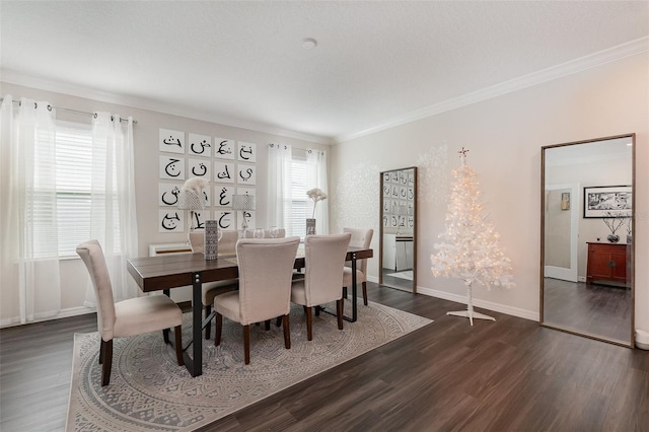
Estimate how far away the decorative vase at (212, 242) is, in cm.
275.8
